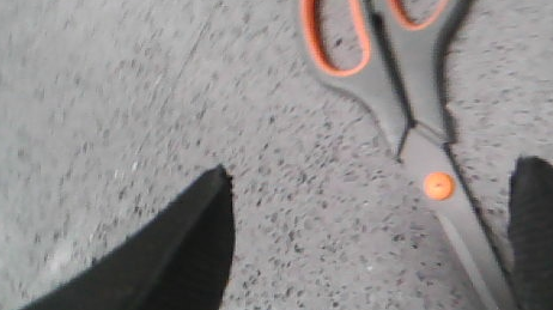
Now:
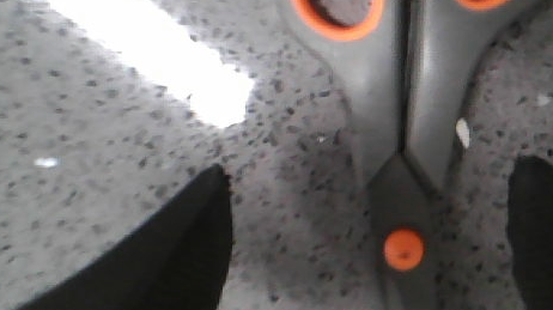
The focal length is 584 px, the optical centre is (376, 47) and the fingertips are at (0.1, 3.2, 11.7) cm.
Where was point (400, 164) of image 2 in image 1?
[415, 133]
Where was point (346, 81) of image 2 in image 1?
[364, 96]
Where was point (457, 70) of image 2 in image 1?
[424, 60]
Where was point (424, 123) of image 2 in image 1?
[419, 101]
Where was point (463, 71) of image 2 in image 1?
[430, 62]
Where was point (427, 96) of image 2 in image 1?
[415, 85]
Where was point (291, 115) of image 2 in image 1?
[342, 139]
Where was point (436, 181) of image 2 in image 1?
[442, 134]
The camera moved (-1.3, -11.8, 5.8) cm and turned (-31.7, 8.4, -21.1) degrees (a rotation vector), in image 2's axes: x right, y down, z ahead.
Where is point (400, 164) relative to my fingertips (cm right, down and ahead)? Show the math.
Match in image 1: (415, 133)
Lens distortion: small
Corrected for the turn = (415, 133) rotated by (31.7, -8.4, 21.1) degrees = (356, -205)
Shift in y = -205 - 164 = -369 px
Pixels from centre = -205 - 47 = -252 px
Depth = (focal length * move down - pixels from centre * move ahead) / shift = (584 * (-11.8) - (-252) * 5.8) / (-369) = (-6891.2 - (-1461.6)) / (-369) = -5429.6 / (-369) = 14.7 cm
Right of the camera = (x - centre x) * depth / focal length = (400 - 376) * 14.7 / 584 = 0.6 cm
Down from the camera = (y - centre y) * depth / focal length = (164 - 47) * 14.7 / 584 = 2.9 cm
Offset = (right, down, depth) - fingertips = (0.6, 2.9, 14.7) - (0.1, 3.2, 11.7) = (0.5, -0.3, 3.0) cm
Between the fingers? no
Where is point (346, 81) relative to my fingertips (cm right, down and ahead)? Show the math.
Match in image 1: (364, 96)
Lens distortion: small
Corrected for the turn = (364, 96) rotated by (31.7, -8.4, 21.1) degrees = (317, -271)
Shift in y = -271 - 81 = -352 px
Pixels from centre = -271 - 47 = -318 px
Depth = (focal length * move down - pixels from centre * move ahead) / shift = (584 * (-11.8) - (-318) * 5.8) / (-352) = (-6891.2 - (-1844.4)) / (-352) = -5046.8 / (-352) = 14.3 cm
Right of the camera = (x - centre x) * depth / focal length = (346 - 376) * 14.3 / 584 = -0.7 cm
Down from the camera = (y - centre y) * depth / focal length = (81 - 47) * 14.3 / 584 = 0.8 cm
Offset = (right, down, depth) - fingertips = (-0.7, 0.8, 14.3) - (0.1, 3.2, 11.7) = (-0.8, -2.4, 2.6) cm
Between the fingers? no
